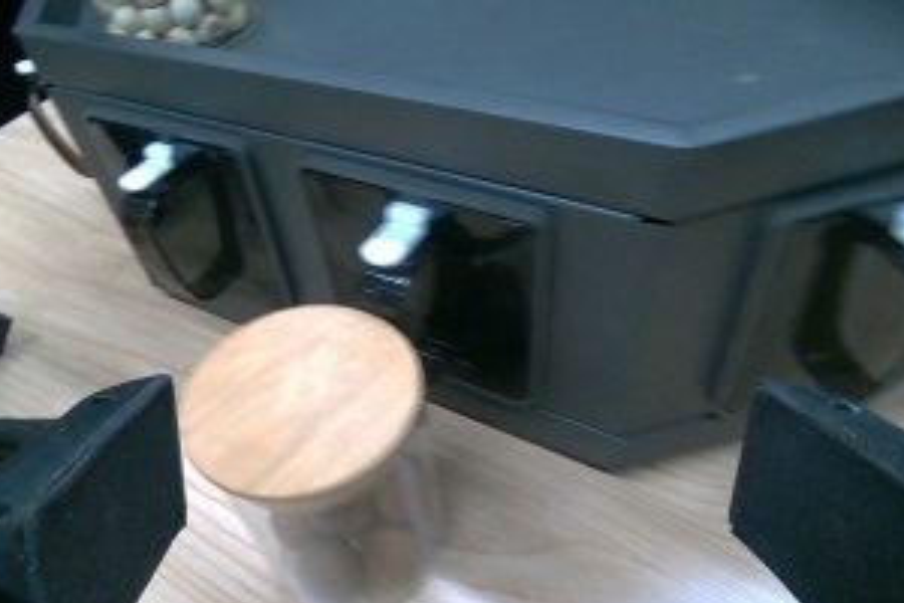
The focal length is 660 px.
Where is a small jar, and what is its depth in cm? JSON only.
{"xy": [317, 453], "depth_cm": 16.5}
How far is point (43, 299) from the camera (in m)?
0.365
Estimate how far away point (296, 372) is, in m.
0.185
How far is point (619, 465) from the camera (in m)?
0.235
